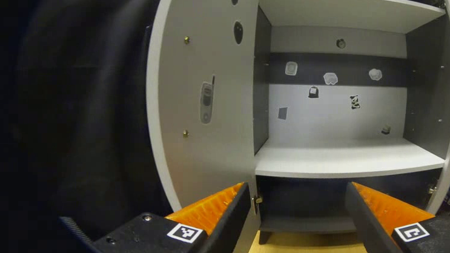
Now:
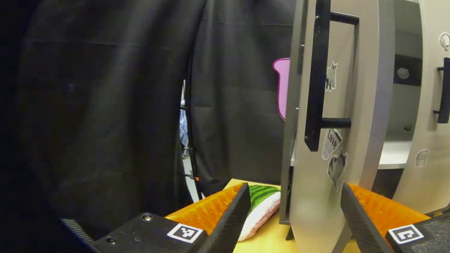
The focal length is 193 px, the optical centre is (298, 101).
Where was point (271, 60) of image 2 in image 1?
hidden
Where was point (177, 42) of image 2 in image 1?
hidden
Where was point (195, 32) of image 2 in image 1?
hidden
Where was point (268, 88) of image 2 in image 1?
hidden
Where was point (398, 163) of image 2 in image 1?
[348, 174]
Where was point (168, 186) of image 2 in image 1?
[152, 192]
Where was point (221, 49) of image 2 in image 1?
hidden
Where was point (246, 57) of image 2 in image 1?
hidden
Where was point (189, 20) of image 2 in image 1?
hidden
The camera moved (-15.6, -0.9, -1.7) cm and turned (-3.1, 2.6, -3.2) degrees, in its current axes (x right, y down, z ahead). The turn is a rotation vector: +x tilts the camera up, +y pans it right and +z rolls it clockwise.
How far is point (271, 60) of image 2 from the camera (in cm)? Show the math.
In image 1: hidden, so can't triangulate
Estimated depth ≈ 73.1 cm
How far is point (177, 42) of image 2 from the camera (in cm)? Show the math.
In image 1: hidden, so can't triangulate
Estimated depth ≈ 58.4 cm
